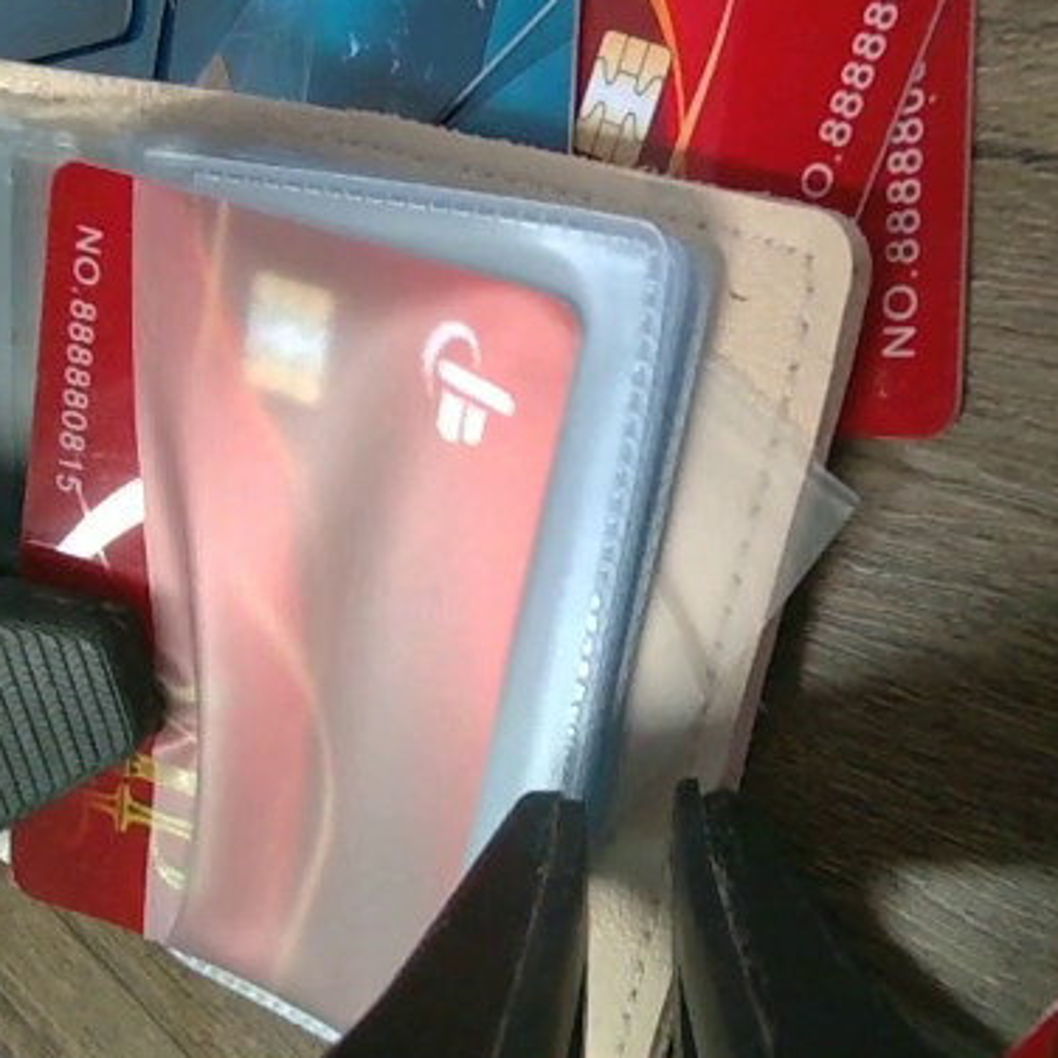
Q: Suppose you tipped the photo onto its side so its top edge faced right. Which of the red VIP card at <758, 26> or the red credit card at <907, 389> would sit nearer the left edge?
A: The red credit card
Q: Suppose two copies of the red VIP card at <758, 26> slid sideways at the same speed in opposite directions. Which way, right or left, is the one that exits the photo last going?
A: Left
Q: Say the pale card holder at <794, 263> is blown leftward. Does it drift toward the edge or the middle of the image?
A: The middle
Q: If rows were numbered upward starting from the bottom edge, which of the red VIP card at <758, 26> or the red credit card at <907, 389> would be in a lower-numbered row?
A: The red credit card
